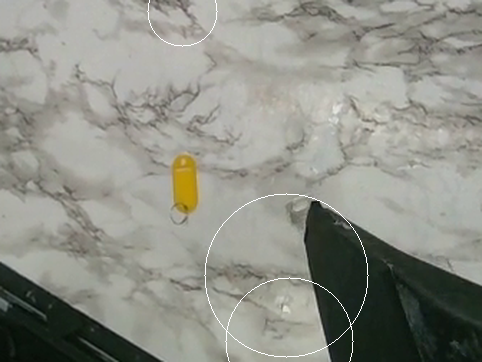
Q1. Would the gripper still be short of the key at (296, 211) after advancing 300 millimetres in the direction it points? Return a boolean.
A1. False

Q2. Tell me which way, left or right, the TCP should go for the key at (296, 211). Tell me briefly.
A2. Right!

